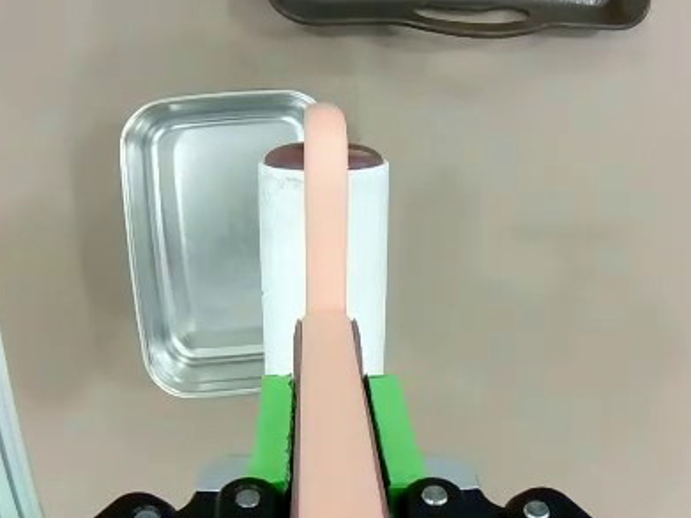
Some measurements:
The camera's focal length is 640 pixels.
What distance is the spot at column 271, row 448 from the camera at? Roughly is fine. 13cm
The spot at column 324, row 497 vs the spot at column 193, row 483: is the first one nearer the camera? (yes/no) Yes
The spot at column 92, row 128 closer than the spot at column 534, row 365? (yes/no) Yes
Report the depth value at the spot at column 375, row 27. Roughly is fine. 42cm
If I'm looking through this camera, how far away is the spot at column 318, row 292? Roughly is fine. 16cm
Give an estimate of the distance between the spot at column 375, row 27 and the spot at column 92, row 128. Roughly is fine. 21cm
